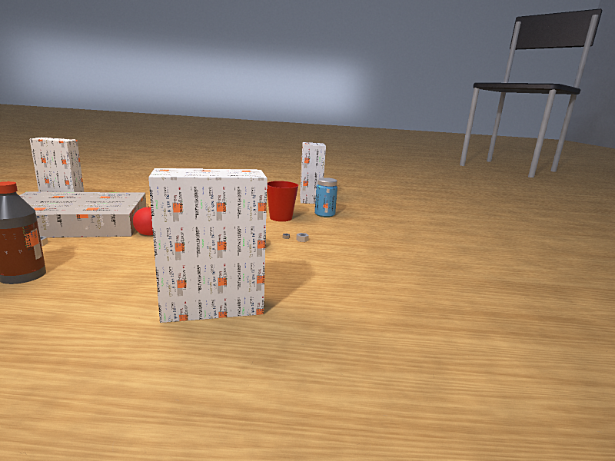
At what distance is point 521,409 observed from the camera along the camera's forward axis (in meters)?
0.435

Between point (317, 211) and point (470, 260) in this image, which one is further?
point (317, 211)

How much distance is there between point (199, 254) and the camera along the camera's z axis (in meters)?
0.534

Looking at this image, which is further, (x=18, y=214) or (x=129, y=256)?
(x=129, y=256)

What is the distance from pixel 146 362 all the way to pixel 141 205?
23.45 inches

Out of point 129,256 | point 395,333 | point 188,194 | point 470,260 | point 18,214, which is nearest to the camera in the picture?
point 188,194

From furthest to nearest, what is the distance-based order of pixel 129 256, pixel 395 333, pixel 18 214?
pixel 129 256
pixel 18 214
pixel 395 333

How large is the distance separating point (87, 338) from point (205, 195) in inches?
9.76

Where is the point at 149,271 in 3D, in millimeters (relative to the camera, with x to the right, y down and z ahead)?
(-293, 76, 708)

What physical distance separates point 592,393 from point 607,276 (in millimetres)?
460

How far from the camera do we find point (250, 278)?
22.28 inches

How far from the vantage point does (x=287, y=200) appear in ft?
3.328

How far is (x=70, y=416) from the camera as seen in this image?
1.275 feet

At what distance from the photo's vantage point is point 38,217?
2.670 ft

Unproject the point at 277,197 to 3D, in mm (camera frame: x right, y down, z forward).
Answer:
(-78, -88, 1007)

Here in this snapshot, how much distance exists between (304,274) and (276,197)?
0.332 meters

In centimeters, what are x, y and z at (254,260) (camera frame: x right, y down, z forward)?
(-7.8, 4.4, 55.8)

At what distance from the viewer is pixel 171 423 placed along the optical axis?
388 millimetres

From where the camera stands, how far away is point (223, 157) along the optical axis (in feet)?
6.584

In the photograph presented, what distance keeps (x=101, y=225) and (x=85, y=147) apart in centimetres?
147.3

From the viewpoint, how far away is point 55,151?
0.964m

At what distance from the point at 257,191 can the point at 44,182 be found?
2.541ft

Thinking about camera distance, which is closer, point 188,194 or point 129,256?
point 188,194
